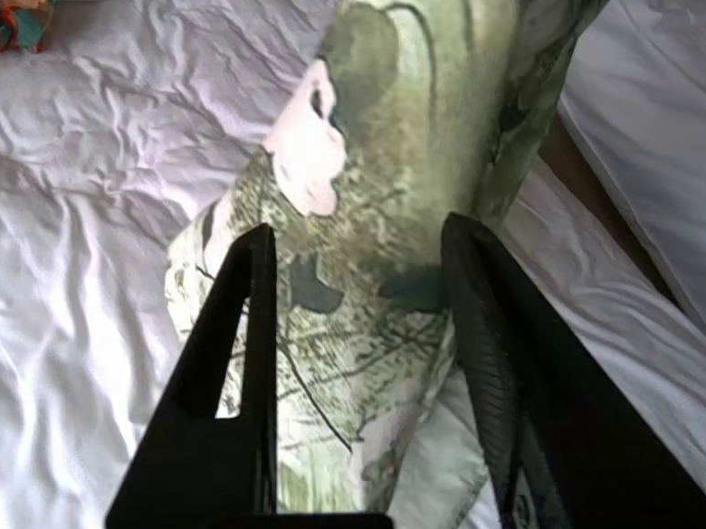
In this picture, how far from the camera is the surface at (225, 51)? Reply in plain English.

The surface at (225, 51) appears at a camera distance of 0.828 metres.

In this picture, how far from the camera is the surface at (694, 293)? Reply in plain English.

The surface at (694, 293) appears at a camera distance of 1.350 metres.

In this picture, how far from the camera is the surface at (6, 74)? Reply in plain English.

The surface at (6, 74) appears at a camera distance of 0.682 metres.

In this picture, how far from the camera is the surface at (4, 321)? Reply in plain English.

The surface at (4, 321) appears at a camera distance of 0.526 metres.

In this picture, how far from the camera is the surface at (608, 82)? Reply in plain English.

The surface at (608, 82) appears at a camera distance of 1.304 metres.

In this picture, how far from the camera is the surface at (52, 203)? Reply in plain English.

The surface at (52, 203) appears at a camera distance of 0.607 metres.

